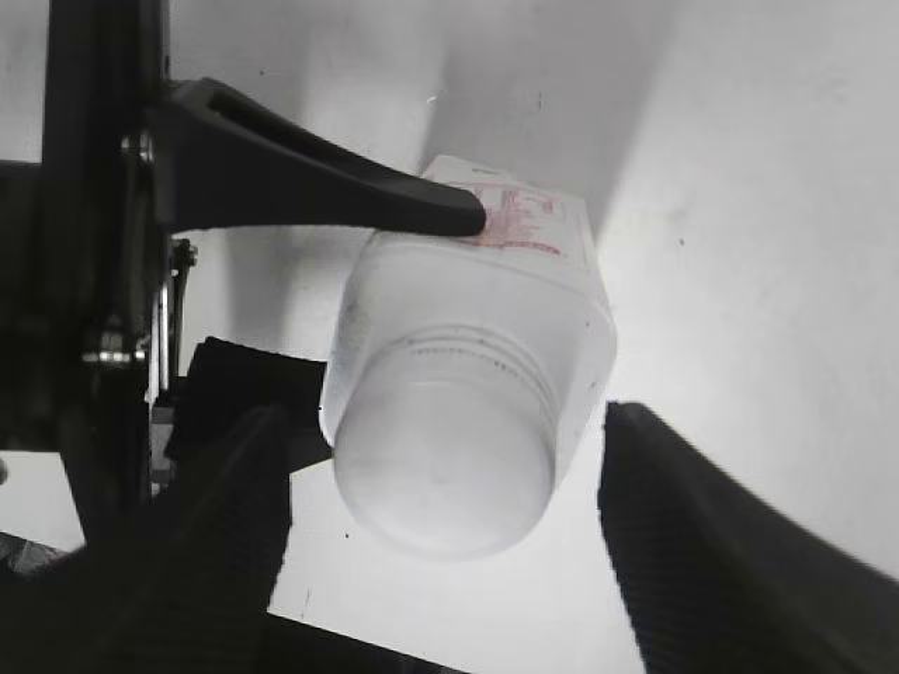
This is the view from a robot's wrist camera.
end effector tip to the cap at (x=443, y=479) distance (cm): 0.4
